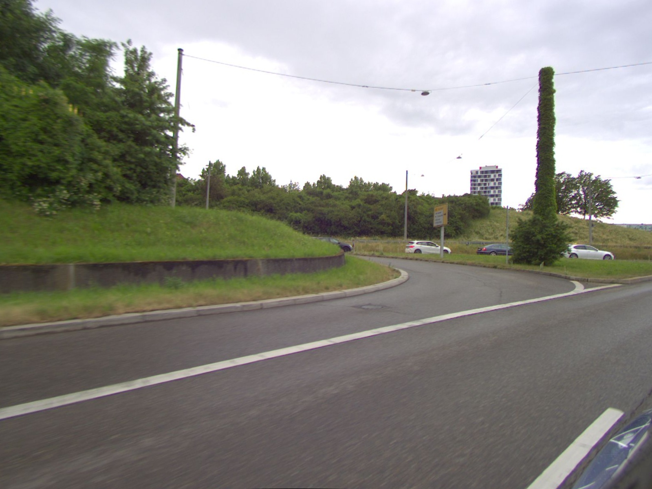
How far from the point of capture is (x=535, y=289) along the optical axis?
13.6 meters

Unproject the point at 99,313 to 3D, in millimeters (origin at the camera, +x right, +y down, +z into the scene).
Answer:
(-3992, 1165, 6866)

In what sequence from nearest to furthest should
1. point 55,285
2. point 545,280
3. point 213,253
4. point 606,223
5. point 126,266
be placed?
1. point 55,285
2. point 126,266
3. point 213,253
4. point 545,280
5. point 606,223

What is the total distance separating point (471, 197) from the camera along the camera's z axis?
70.3m

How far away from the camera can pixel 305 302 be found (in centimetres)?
983

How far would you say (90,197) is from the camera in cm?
1152

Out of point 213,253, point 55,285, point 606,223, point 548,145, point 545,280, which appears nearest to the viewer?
point 55,285

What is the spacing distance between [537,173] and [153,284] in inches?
960

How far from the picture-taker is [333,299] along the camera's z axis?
10481 millimetres

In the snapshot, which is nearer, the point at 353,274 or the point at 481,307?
the point at 481,307

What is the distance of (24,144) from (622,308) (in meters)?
15.7

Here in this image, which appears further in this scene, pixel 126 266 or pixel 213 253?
pixel 213 253

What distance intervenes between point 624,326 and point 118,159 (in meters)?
14.5

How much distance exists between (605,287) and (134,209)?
52.7 feet

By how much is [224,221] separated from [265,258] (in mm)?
3806

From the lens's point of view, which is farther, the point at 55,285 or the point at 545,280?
the point at 545,280

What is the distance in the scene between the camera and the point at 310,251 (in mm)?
14026

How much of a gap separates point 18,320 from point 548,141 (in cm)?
2766

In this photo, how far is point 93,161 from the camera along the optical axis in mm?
12225

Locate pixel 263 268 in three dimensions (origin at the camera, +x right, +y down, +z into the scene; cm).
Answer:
(-188, 68, 1192)

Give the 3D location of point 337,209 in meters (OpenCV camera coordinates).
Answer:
(1.64, -5.25, 62.47)

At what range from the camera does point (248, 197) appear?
6340 centimetres

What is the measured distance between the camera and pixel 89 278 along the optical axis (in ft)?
28.0
